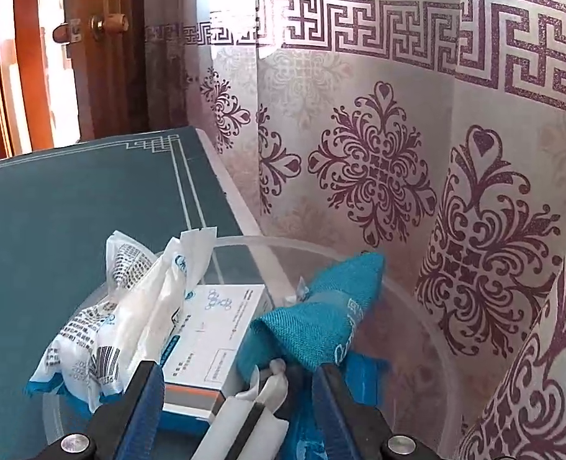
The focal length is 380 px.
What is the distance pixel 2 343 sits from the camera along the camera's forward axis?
0.698 ft

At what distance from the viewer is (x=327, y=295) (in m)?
0.202

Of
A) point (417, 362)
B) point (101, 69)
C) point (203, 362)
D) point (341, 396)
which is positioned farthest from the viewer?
point (101, 69)

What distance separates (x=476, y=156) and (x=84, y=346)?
208mm

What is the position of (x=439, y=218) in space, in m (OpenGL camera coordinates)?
(0.091, 0.008, -0.209)

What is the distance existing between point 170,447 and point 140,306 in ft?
0.256

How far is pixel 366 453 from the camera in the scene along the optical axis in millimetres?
72

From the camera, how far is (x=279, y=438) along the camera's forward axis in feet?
0.448

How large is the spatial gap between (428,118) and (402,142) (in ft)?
0.134

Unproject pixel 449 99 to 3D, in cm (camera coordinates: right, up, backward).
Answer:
(11.1, 8.7, -22.5)

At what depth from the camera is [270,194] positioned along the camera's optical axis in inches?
12.86

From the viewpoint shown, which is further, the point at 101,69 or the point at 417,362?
the point at 101,69

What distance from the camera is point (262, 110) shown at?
302 millimetres

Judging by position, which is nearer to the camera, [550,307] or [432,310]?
[550,307]

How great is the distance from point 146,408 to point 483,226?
17.7cm

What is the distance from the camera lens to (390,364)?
0.751 ft

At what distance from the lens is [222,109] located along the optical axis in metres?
0.498

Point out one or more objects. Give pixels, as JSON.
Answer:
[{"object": "clear bowl", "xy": [421, 377]}]
